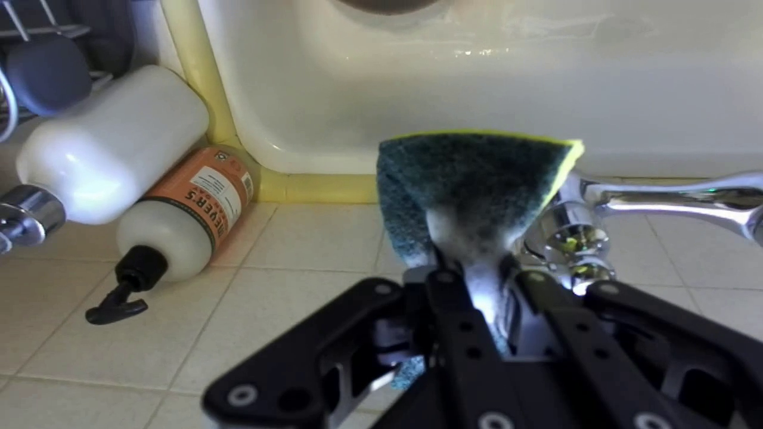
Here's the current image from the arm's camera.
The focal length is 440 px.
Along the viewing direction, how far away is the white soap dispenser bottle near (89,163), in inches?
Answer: 10.6 inches.
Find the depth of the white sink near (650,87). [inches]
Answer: 18.2 inches.
